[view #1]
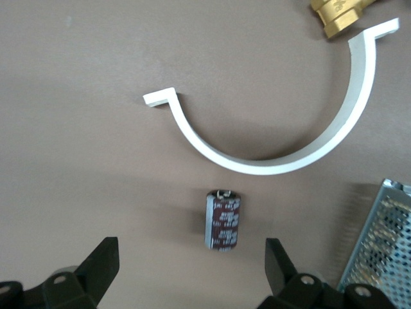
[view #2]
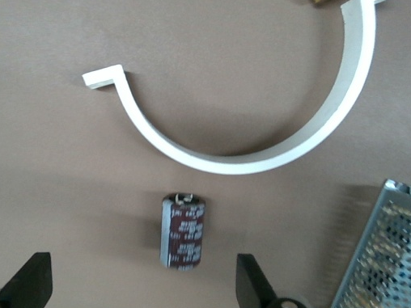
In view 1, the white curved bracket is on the right.
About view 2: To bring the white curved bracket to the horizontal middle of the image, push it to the left.
